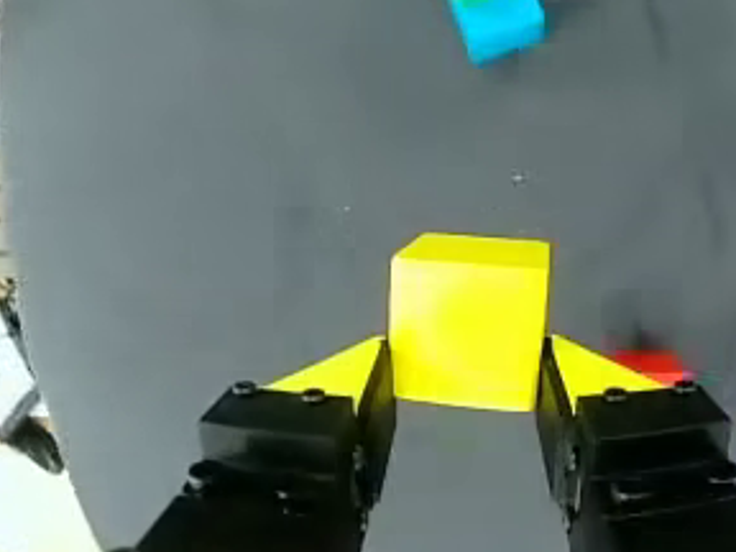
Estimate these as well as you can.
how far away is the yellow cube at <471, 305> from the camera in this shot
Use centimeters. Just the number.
10.0
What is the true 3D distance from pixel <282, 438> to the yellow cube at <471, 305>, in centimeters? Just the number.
4.4
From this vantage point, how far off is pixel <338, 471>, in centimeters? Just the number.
7.6
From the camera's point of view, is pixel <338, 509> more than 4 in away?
No.
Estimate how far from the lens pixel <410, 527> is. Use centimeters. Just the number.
25.0
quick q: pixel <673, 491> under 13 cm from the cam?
Yes.
